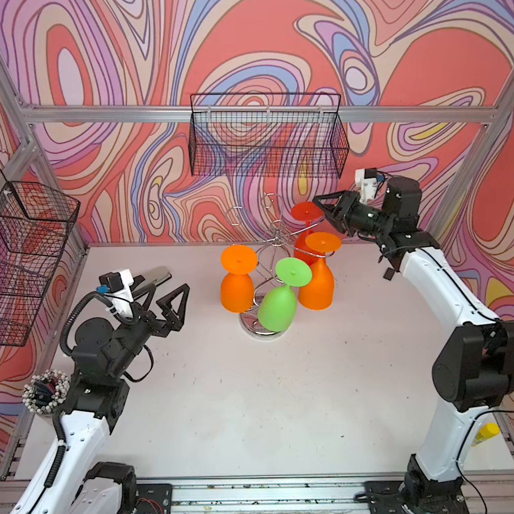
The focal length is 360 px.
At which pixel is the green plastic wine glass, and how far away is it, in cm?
(276, 312), 79.4 cm
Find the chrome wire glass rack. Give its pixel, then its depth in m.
(266, 211), 1.199 m
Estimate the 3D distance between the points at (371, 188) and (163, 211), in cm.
65.9
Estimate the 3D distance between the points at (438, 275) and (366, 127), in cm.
56.8
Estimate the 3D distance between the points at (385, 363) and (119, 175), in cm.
92.3
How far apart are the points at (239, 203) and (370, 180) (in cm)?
47.1
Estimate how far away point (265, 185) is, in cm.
112.2
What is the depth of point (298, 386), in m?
0.921
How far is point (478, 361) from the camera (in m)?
0.509
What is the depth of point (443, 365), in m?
0.548
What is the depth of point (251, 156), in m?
1.047
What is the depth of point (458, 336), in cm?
50.8
